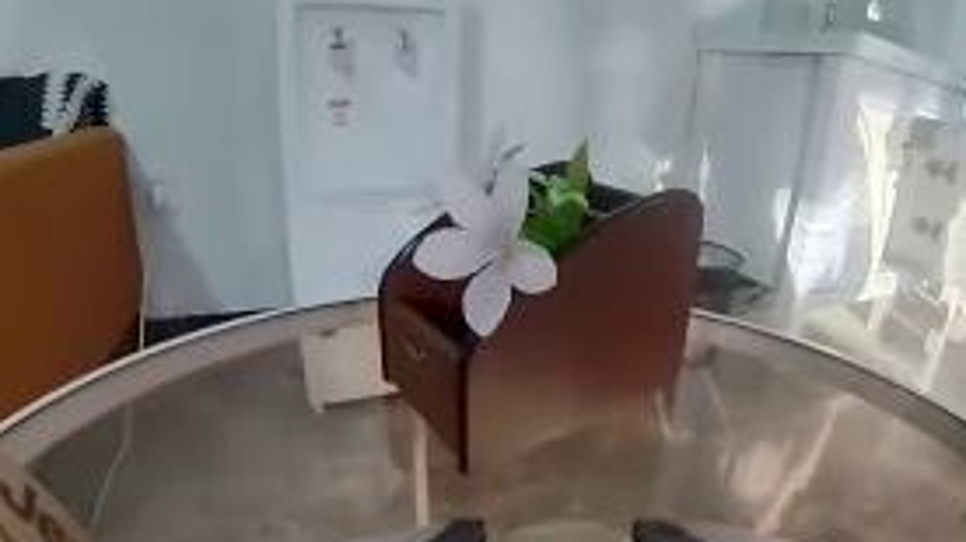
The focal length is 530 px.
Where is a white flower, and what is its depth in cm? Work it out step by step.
Location: (481, 250)
Opposite edges: (443, 183), (524, 292)
Size in pixels = sqrt((524 - 443)^2 + (292 - 183)^2) = 136 px
Real size: about 6.2 cm
Distance from the camera = focal length * real size / size in pixels = 530 * 6.2 / 136 = 24.2 cm
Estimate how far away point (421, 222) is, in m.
0.945
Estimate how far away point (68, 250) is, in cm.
67.8
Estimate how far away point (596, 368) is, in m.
0.287
